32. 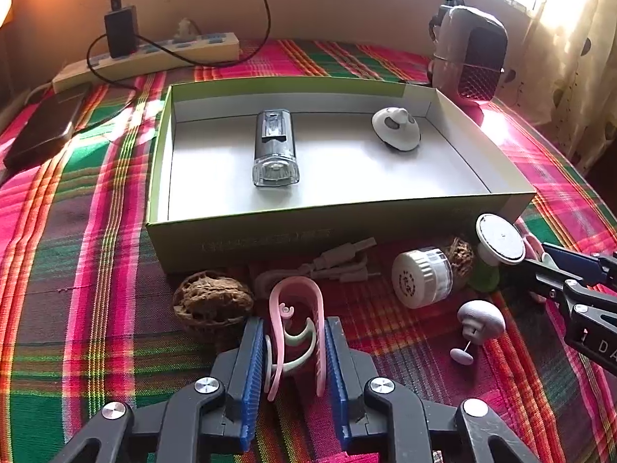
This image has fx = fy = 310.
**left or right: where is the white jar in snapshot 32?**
right

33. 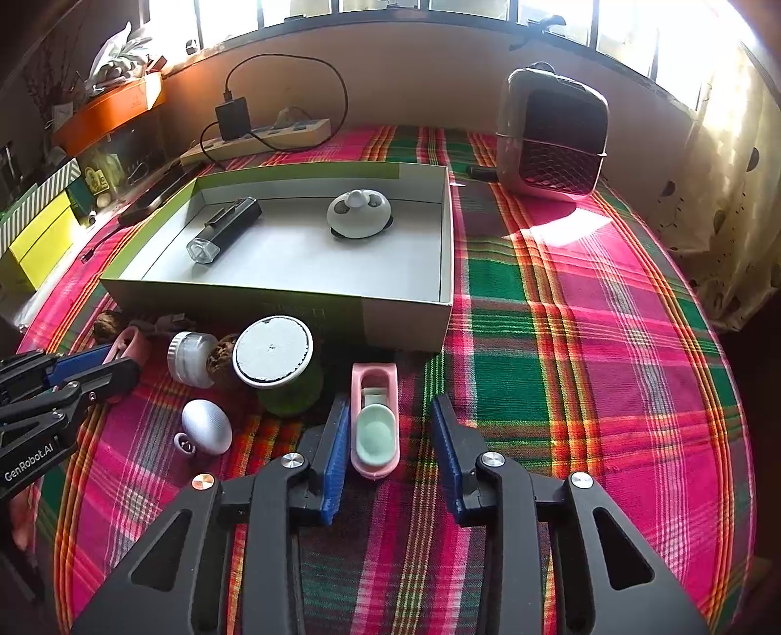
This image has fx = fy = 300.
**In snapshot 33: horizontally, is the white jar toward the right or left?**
left

